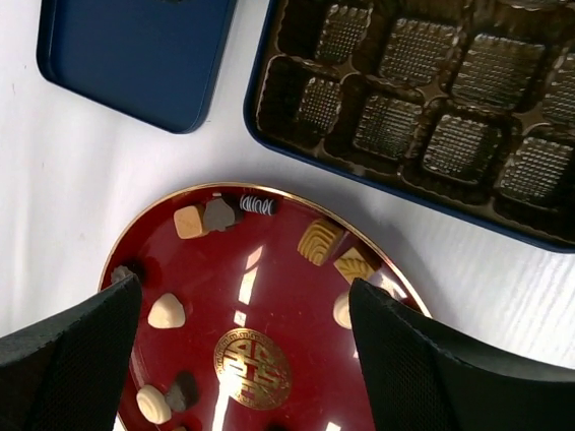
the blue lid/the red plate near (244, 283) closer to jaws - The red plate
